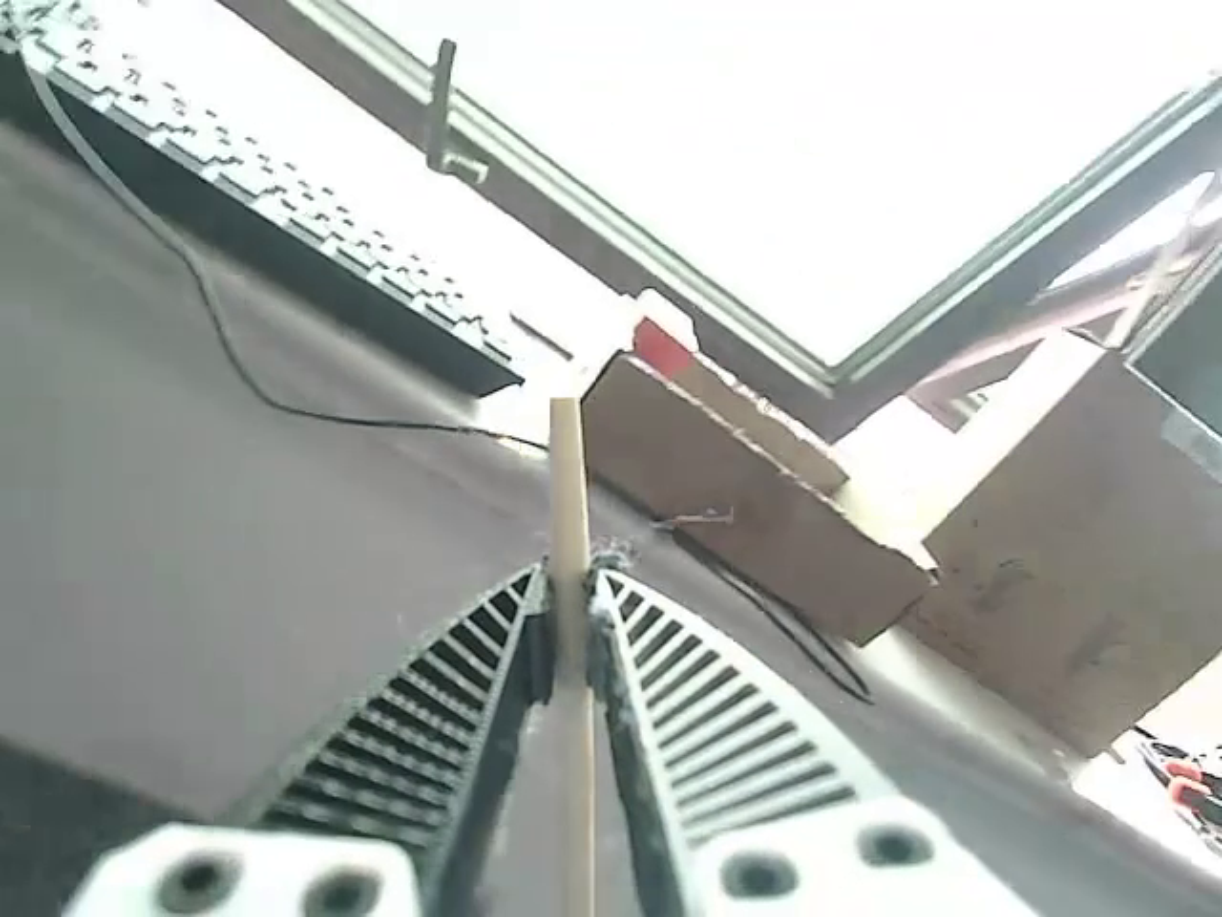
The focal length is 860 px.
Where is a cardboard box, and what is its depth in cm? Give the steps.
Position in the image: (1072, 516)
Edges: (987, 686), (1182, 411)
Size in the image = sqrt((1182 - 987)^2 + (686 - 411)^2) = 337 px
True size ≈ 18.7 cm
Distance = focal length * true size / size in the image = 860 * 18.7 / 337 = 47.7 cm
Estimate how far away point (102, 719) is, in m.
0.427
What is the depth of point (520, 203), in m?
0.705
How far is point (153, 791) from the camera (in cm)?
44.4
